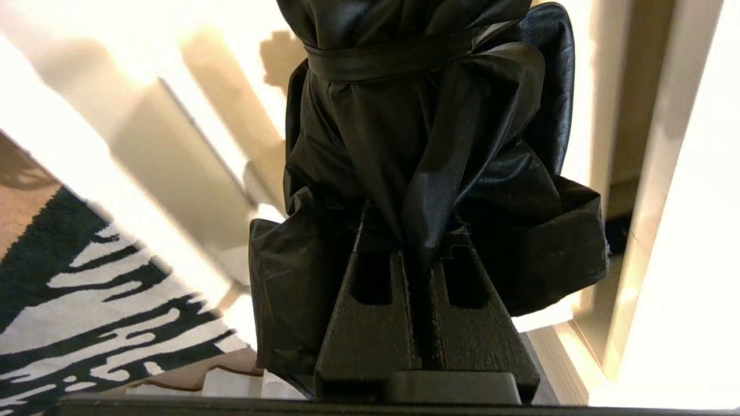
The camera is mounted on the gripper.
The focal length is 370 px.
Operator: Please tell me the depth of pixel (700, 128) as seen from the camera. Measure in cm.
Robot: 13.1 centimetres
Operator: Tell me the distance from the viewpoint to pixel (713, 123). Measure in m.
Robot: 0.130 metres
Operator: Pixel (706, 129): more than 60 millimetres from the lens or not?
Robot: yes
